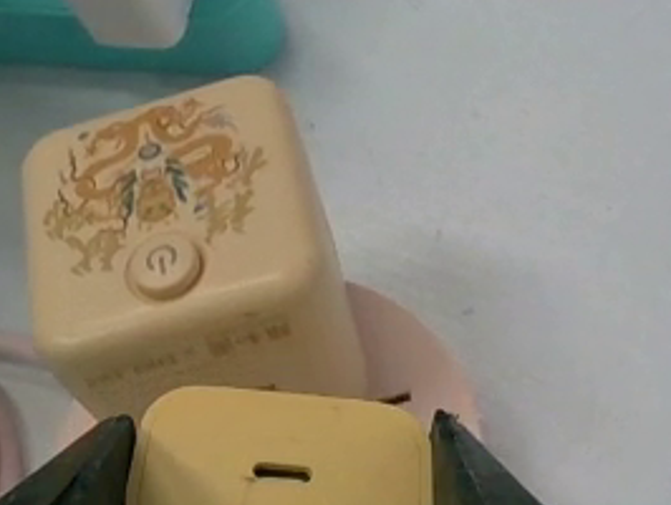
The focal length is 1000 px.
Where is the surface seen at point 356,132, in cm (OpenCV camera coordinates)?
(0.6, -3.6, 30.4)

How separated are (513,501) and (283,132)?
0.104m

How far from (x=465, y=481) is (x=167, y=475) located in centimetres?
4.3

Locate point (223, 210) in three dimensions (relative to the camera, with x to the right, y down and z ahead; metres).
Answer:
(-0.021, -0.008, 0.185)

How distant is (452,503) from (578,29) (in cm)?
22.8

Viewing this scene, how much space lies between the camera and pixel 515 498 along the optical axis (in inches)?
4.33

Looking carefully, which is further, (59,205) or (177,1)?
(177,1)

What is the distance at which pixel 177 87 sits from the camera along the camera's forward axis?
1.073 feet

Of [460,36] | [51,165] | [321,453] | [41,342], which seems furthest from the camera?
[460,36]

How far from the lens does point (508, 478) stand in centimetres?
11.7

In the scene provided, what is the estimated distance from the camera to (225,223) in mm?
183

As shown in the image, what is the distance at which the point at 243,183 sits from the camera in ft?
0.614

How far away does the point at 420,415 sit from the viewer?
220 mm

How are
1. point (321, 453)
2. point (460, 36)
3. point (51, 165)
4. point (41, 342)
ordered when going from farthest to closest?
point (460, 36) > point (51, 165) > point (41, 342) > point (321, 453)

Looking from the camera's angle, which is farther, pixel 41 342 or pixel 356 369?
pixel 356 369

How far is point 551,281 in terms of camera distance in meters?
0.265

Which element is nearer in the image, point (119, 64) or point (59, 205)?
point (59, 205)

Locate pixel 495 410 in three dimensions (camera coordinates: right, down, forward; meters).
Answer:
(0.040, 0.040, 0.248)

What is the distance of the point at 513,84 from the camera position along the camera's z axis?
11.98 inches

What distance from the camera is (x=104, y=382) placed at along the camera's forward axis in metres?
0.182

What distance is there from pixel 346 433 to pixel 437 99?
0.181 m

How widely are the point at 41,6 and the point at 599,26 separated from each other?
6.84 inches

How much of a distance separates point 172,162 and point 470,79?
14.0 cm
